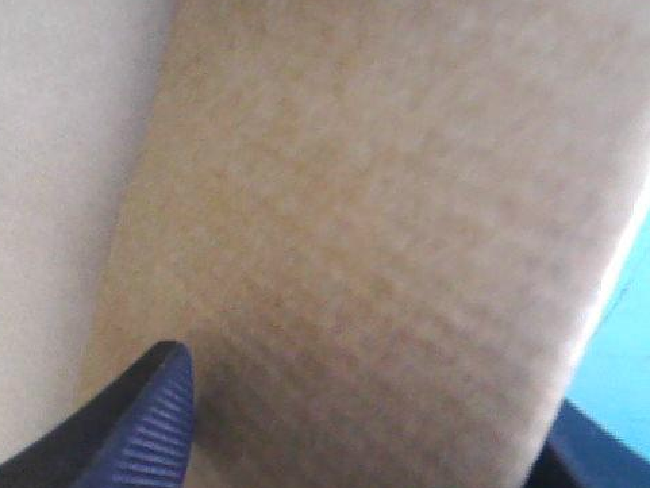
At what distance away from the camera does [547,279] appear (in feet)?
0.262

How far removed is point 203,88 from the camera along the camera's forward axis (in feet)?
0.442

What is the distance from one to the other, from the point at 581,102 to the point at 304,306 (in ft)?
0.177

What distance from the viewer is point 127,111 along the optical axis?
6.60 inches

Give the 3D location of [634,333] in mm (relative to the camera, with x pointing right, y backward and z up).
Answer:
(96, -210, -27)

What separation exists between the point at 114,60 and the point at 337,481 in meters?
0.114

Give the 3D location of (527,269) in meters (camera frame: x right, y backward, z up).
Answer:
(0.025, -0.082, -0.003)

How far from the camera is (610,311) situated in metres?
0.206

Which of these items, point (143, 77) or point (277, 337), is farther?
point (143, 77)

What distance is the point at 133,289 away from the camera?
6.09 inches

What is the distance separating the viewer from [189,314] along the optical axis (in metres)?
0.136

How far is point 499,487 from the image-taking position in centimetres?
8.6

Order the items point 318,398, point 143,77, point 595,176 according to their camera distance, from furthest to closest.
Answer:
point 143,77, point 318,398, point 595,176

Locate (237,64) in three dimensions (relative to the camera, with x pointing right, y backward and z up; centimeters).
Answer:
(-1.7, -12.6, 3.4)

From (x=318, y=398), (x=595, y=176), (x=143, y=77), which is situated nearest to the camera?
(x=595, y=176)

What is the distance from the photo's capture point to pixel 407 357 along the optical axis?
0.312 ft

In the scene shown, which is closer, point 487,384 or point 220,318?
point 487,384

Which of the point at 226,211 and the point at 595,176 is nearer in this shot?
the point at 595,176

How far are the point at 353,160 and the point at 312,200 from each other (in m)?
0.011

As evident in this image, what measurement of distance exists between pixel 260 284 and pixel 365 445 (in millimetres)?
34

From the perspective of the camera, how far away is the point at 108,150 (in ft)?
0.557

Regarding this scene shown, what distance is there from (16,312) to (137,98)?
65 millimetres
